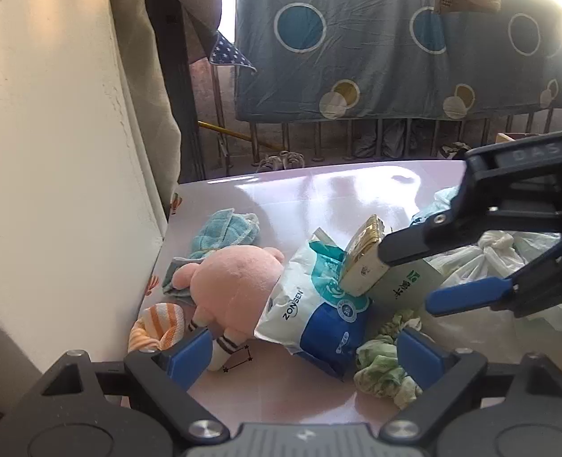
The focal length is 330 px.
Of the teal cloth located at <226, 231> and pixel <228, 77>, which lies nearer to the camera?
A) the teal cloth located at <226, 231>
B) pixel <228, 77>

A) the teal cloth located at <226, 231>

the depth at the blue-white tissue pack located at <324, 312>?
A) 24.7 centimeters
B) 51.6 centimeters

A) 24.7 centimeters

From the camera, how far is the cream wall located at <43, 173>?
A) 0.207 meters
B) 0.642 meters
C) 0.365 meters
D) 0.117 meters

A) 0.207 meters

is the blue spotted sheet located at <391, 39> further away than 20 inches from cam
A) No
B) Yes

B) Yes

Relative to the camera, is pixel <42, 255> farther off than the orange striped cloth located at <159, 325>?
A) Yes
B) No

B) No

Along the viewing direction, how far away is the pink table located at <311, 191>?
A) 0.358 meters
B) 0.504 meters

B) 0.504 meters

